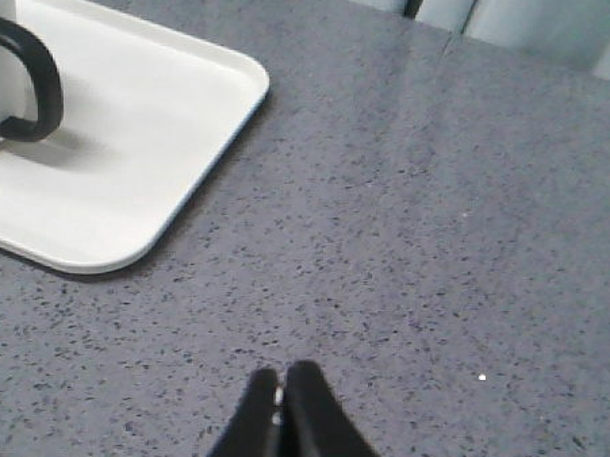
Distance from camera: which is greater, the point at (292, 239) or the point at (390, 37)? The point at (390, 37)
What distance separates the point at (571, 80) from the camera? ~54.4 cm
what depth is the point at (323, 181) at ~39.7 cm
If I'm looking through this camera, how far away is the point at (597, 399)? ~31.5 cm
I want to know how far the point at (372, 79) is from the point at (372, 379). ~26.3 cm
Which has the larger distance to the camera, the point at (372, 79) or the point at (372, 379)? The point at (372, 79)
